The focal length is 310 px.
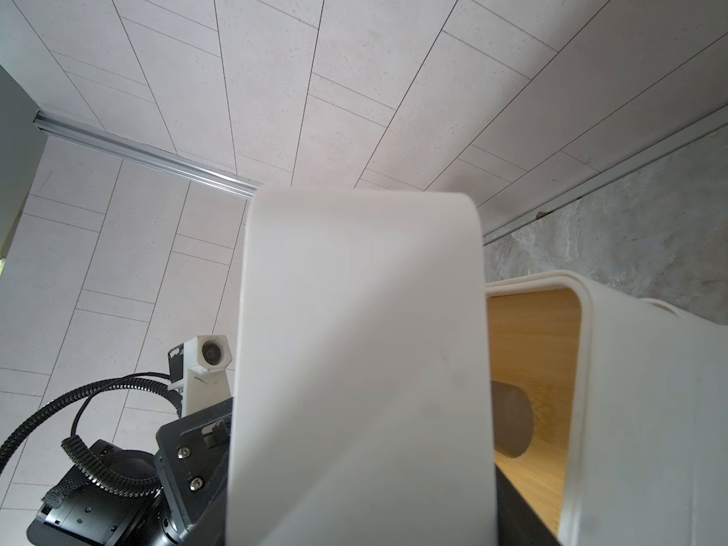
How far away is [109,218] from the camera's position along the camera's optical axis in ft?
2.176

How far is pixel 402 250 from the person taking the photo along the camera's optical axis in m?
0.070

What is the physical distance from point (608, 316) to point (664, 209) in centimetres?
41.8

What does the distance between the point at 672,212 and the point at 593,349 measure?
1.384ft

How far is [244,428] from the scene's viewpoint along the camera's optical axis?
6.2cm

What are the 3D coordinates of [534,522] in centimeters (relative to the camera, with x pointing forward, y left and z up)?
(5.8, -3.4, -4.6)

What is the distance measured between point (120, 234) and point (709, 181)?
38.05 inches

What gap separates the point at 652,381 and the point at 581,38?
35.6cm

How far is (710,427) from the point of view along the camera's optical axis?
0.393ft

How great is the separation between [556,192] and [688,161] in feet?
0.579

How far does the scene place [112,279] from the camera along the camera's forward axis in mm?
645

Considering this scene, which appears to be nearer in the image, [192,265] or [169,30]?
[169,30]

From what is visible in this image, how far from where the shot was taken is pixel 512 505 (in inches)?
2.45

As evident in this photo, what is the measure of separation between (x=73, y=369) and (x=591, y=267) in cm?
94.3

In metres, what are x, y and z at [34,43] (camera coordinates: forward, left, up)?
(0.487, 0.490, 0.319)

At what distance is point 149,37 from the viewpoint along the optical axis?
436 millimetres

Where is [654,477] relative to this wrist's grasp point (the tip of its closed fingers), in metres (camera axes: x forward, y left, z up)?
(0.013, -0.103, -0.014)

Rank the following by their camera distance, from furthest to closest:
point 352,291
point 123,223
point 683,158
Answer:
point 123,223 → point 683,158 → point 352,291

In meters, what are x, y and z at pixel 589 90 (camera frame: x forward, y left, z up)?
(0.367, -0.268, 0.200)

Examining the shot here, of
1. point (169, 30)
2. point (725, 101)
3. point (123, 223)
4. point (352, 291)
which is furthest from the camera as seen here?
point (123, 223)

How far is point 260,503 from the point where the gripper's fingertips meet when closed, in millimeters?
42

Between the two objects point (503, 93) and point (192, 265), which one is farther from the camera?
point (192, 265)

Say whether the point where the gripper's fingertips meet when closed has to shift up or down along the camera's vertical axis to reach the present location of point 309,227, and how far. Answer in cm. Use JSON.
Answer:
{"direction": "up", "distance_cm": 6.5}

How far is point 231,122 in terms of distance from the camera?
564 millimetres

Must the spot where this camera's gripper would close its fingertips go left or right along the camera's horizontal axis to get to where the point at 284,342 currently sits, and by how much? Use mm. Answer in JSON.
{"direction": "left", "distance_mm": 20}

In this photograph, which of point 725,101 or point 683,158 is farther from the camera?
point 683,158

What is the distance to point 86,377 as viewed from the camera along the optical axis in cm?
60.3
